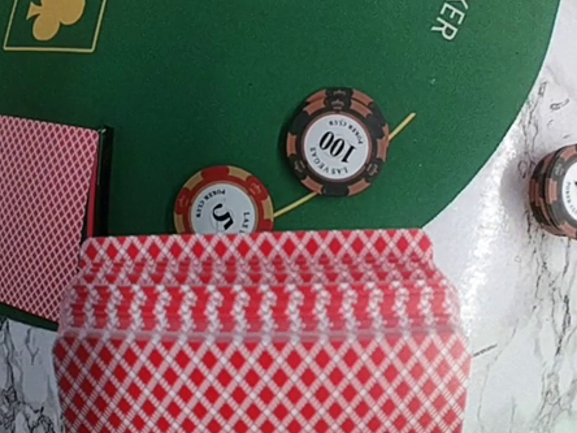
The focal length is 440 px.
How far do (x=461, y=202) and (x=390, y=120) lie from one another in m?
0.047

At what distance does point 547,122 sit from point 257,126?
133mm

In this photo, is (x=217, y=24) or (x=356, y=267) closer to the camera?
(x=356, y=267)

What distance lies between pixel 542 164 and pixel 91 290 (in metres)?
0.182

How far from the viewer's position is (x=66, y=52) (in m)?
0.178

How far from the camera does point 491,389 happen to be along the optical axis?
0.612 feet

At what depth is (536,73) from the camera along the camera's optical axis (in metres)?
0.173

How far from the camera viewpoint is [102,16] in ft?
0.579

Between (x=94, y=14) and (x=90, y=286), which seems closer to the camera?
(x=90, y=286)

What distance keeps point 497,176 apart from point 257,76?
0.113m

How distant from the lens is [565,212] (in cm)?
15.6

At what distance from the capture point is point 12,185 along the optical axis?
6.77 inches

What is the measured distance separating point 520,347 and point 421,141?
0.359 feet

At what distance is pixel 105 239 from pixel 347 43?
0.463 feet

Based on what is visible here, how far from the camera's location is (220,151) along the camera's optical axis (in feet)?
0.589

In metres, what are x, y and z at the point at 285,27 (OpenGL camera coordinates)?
(-0.001, 0.080, -0.175)

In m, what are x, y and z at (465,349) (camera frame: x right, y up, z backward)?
(0.026, -0.019, -0.058)

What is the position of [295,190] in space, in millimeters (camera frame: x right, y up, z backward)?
(3, 11, -180)

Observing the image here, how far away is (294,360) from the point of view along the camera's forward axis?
2.22 inches

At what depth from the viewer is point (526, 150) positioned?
178 millimetres

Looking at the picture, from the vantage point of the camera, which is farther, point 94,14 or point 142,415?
point 94,14
